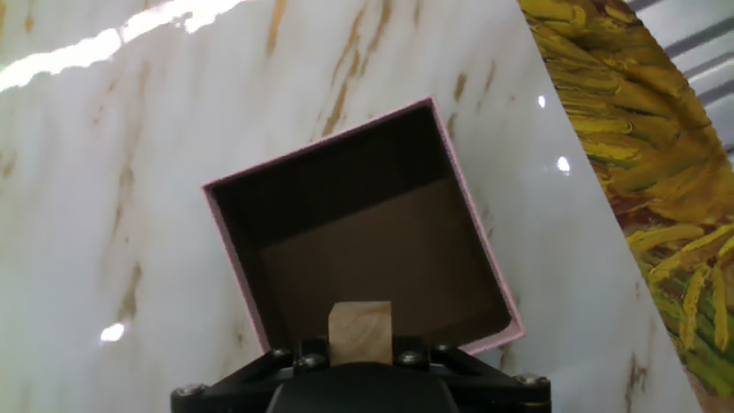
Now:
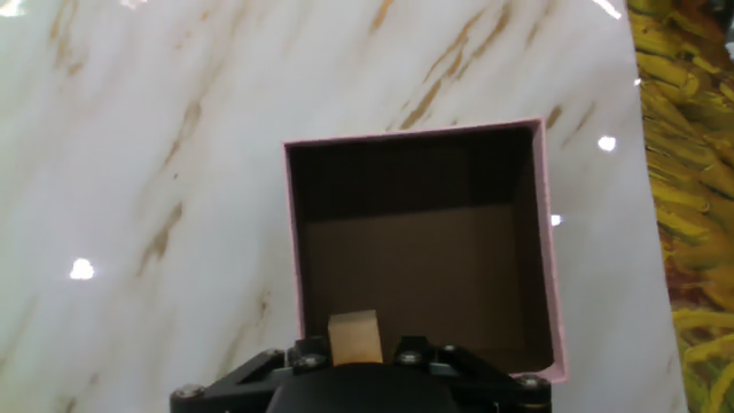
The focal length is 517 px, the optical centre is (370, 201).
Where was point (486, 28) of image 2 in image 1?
[374, 20]
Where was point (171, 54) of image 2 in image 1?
[91, 129]
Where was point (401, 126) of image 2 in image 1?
[323, 134]
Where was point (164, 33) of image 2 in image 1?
[80, 112]
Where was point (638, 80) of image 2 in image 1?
[528, 27]
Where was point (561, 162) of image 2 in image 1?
[479, 125]
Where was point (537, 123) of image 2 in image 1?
[430, 101]
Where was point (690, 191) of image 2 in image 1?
[609, 117]
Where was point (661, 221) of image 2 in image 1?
[590, 154]
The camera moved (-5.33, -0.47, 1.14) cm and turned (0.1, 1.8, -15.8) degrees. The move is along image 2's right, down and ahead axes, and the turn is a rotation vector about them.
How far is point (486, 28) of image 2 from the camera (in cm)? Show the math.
Same point in image 1: (374, 20)
Lens distortion: small
Without the rotation = (374, 20) rotated by (-0.1, -1.8, 15.8) degrees = (407, 27)
Parallax in x = 407 - 486 = -79 px
Pixels from centre = 407 - 370 = 37 px
Depth = (focal length · move right - pixels from centre · move ahead) / parallax = (517 · (-5.33) - 37 · 1.14) / (-79) = (-2755.61 - 42.18) / (-79) = -2797.79 / (-79) = 35.4 cm
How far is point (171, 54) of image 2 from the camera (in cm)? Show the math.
Same point in image 1: (91, 129)
Lens distortion: small
Without the rotation = (91, 129) rotated by (-0.1, -1.8, 15.8) degrees = (101, 52)
Parallax in x = 101 - 171 = -70 px
Pixels from centre = 101 - 370 = -269 px
Depth = (focal length · move right - pixels from centre · move ahead) / parallax = (517 · (-5.33) - (-269) · 1.14) / (-70) = (-2755.61 - (-306.66)) / (-70) = -2448.95 / (-70) = 35.0 cm
